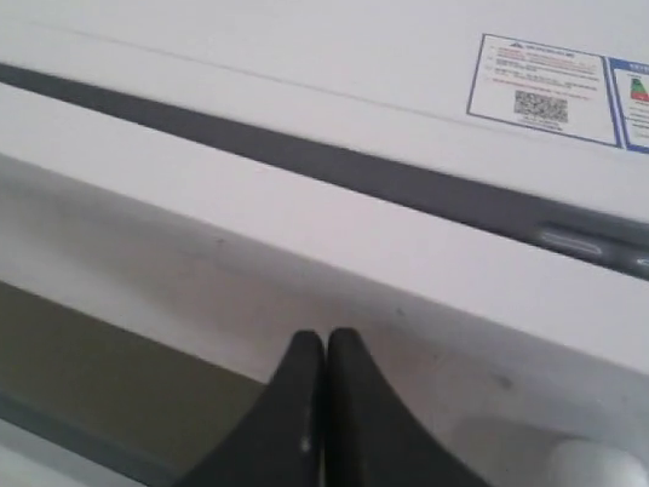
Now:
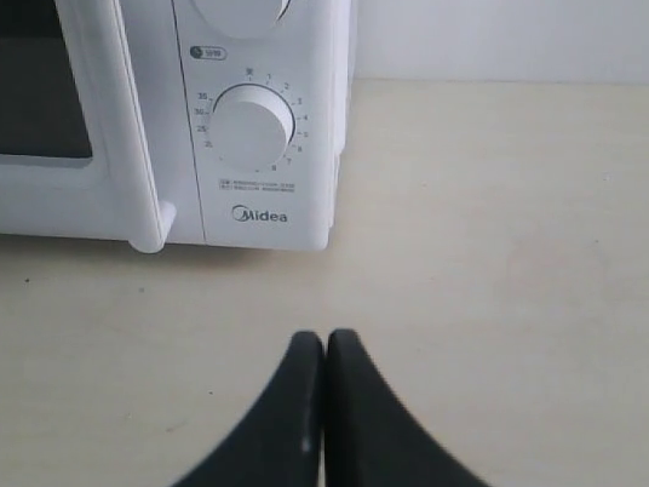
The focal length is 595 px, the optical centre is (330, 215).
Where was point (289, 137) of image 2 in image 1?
out of view
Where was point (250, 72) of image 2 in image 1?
out of view
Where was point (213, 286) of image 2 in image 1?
out of view
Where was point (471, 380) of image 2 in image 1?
out of view
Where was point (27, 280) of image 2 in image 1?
out of view
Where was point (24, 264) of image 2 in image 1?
out of view
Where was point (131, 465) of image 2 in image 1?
out of view
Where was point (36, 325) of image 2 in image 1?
out of view
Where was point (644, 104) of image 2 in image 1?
out of view
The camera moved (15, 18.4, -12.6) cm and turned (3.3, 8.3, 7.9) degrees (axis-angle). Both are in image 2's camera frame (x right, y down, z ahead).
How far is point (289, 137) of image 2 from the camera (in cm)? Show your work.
Same point in image 1: out of view, so can't triangulate
Depth by eye ≈ 33.4 cm
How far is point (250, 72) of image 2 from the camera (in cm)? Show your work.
Same point in image 1: out of view, so can't triangulate
Depth by eye ≈ 32.2 cm
